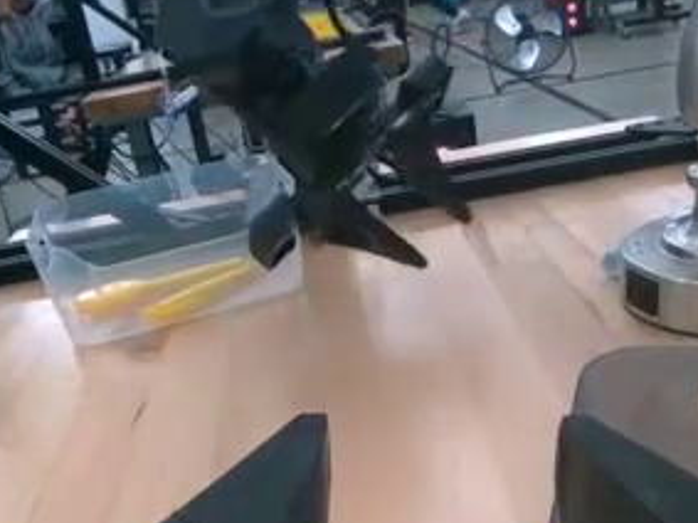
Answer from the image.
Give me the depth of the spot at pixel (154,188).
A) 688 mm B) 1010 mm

A) 688 mm

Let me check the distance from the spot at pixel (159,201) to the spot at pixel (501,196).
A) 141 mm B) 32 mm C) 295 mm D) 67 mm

C) 295 mm

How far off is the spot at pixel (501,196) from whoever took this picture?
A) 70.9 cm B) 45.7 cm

A) 70.9 cm

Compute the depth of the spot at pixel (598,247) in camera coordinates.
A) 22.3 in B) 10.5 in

A) 22.3 in

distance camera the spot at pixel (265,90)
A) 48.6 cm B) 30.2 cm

A) 48.6 cm

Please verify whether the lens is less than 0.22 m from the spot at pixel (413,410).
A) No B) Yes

A) No

